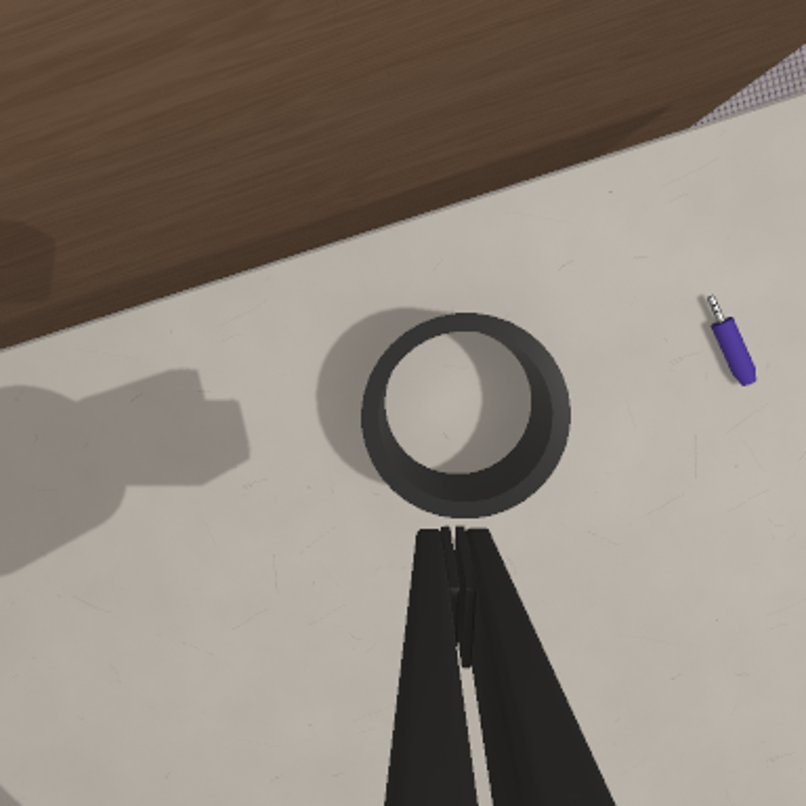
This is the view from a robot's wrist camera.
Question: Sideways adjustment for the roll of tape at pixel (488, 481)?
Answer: 3.7 centimetres right.

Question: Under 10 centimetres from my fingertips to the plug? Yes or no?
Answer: No.

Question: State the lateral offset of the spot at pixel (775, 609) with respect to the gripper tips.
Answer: 19.6 centimetres right.

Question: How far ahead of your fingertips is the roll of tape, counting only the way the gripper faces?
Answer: 15.3 centimetres.

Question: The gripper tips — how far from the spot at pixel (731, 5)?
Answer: 41.9 centimetres.

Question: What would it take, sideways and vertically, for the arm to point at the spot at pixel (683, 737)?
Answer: 15.2 centimetres right, 24.0 centimetres down.

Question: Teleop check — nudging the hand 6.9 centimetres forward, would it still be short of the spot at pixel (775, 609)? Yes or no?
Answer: Yes.

